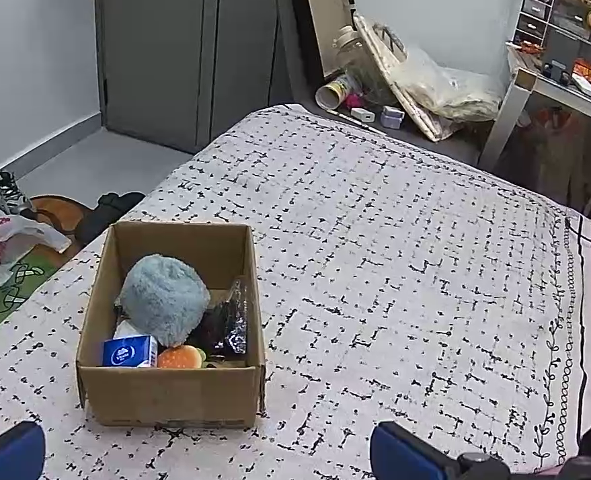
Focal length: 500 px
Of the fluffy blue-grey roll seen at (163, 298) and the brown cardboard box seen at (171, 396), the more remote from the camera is the fluffy blue-grey roll.
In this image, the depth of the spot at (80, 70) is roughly 162.3 cm.
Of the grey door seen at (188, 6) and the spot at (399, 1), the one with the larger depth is the grey door seen at (188, 6).
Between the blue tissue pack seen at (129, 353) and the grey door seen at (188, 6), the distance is 137.5 cm.
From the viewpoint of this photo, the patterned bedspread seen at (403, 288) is 60.7 cm away.
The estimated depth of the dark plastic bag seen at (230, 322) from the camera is 47.2 cm.
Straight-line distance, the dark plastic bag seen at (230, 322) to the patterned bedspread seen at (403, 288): 23.9 cm.
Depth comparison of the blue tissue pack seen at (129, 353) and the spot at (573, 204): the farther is the spot at (573, 204).
